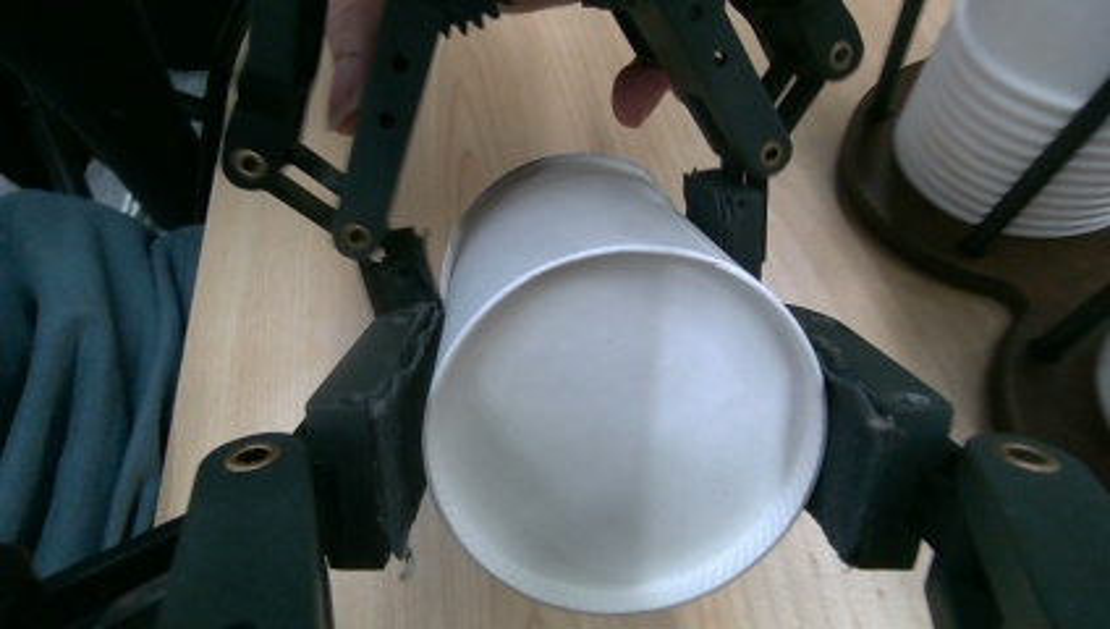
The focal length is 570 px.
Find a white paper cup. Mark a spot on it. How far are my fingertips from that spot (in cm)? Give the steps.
Where the fingertips would meet: at (598, 347), depth ≈ 11.2 cm
White paper cup: at (626, 425), depth ≈ 7.5 cm
Forward = object depth − fingertip depth = 7.5 − 11.2 = -3.7 cm
Right of the fingertips ≈ 0.1 cm
Down from the fingertips ≈ 0.8 cm
Total distance = √(forward² + right² + down²) = √((-3.7)² + 0.1² + 0.8²) = 3.8 cm
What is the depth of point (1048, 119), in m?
0.15
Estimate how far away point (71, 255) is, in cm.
24.0
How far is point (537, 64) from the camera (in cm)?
27.6
